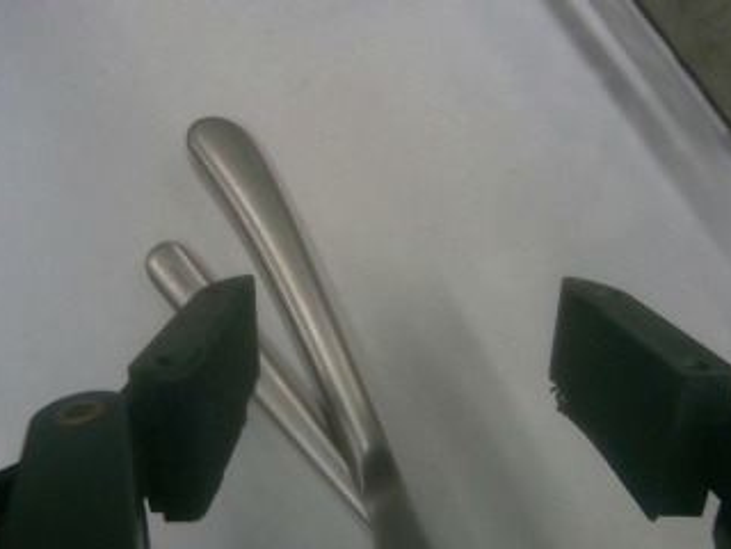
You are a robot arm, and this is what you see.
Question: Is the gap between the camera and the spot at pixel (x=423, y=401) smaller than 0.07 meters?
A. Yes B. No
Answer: B

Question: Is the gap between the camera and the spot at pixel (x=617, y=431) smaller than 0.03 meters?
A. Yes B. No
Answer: B

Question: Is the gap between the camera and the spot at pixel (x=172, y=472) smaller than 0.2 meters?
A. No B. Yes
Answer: B

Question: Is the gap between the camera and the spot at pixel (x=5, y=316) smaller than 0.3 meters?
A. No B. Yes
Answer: B

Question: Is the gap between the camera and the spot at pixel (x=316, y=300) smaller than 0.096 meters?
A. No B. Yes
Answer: A

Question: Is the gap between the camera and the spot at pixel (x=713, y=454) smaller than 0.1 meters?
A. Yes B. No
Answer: A

